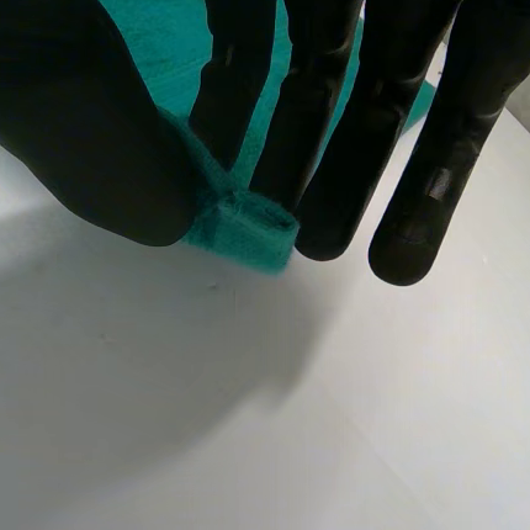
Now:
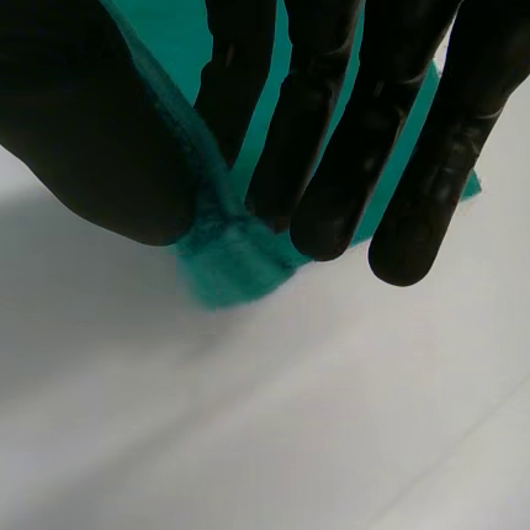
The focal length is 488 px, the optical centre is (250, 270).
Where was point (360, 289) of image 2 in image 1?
[421, 431]
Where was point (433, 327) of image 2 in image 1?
[526, 443]
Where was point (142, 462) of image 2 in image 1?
out of view
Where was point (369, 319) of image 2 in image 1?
[453, 476]
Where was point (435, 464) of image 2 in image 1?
out of view
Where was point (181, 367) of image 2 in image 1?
out of view
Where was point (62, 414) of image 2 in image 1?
out of view
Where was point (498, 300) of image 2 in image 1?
out of view
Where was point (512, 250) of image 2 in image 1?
out of view
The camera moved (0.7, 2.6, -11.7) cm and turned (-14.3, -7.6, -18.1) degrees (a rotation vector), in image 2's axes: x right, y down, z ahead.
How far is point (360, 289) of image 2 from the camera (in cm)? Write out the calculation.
Match in image 1: (421, 431)
Lens distortion: small
With the camera's turn undone = (421, 431) rotated by (14.3, 7.6, 18.1) degrees = (443, 364)
Disparity in x = 443 − 360 = 83 px
Pixels from centre = 443 − 250 = 193 px
Depth = (focal length × move right − pixels from centre × move ahead) / disparity = (488 × 0.7 − 193 × (-11.7)) / 83 = (341.6 − (-2258.1)) / 83 = 2599.7 / 83 = 31.3 cm
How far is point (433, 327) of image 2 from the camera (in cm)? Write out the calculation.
Match in image 1: (526, 443)
Lens distortion: small
With the camera's turn undone = (526, 443) rotated by (14.3, 7.6, 18.1) degrees = (541, 410)
Disparity in x = 541 − 433 = 108 px
Pixels from centre = 541 − 250 = 291 px
Depth = (focal length × move right − pixels from centre × move ahead) / disparity = (488 × 0.7 − 291 × (-11.7)) / 108 = (341.6 − (-3404.7)) / 108 = 3746.3 / 108 = 34.7 cm
